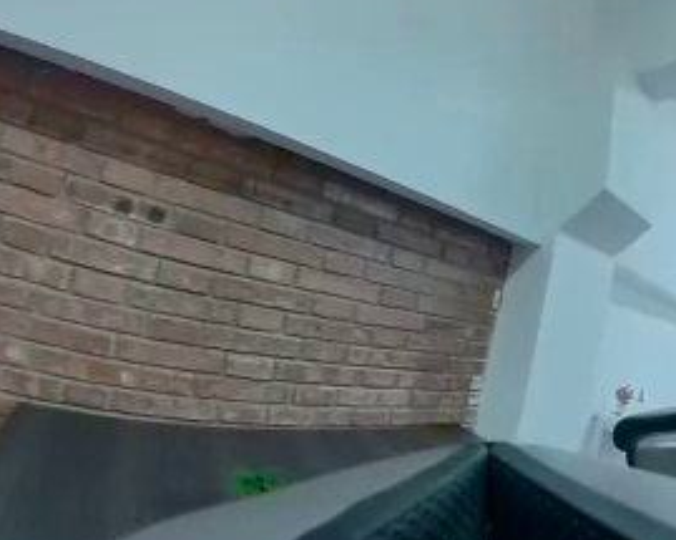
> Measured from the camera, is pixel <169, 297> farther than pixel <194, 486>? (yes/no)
yes
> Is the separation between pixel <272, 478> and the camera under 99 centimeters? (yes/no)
yes
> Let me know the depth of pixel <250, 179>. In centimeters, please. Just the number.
93.0
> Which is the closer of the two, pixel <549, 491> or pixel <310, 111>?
pixel <549, 491>
